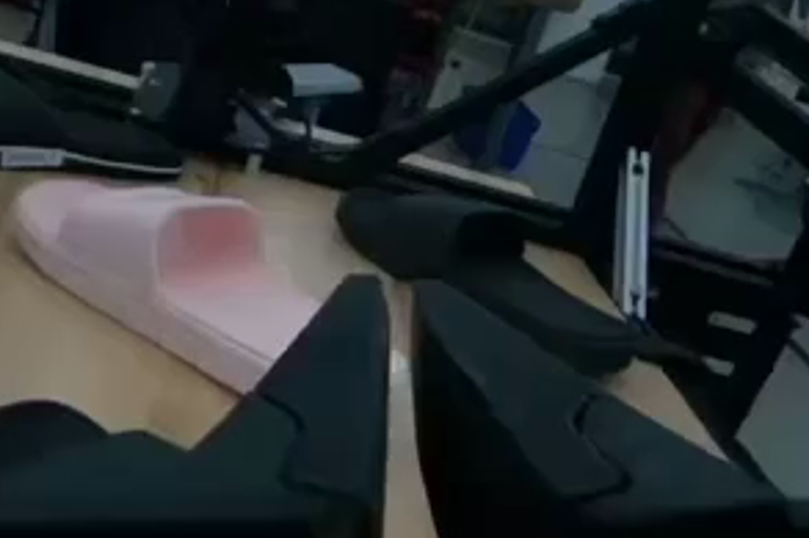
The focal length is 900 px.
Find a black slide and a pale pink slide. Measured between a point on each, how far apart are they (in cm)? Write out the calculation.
Black slide: pixel (434, 235), depth ≈ 65.4 cm
Pale pink slide: pixel (153, 249), depth ≈ 46.3 cm
Gap in the image plane ≈ 17.1 cm
Depth gap = 65.4 − 46.3 = 19.1 cm
Total distance = √(gap in the image plane² + depth gap²) = √(17.1² + 19.1²) = 25.6 cm
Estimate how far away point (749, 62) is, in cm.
81.0
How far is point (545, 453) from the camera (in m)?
0.064
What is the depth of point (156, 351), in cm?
46.1
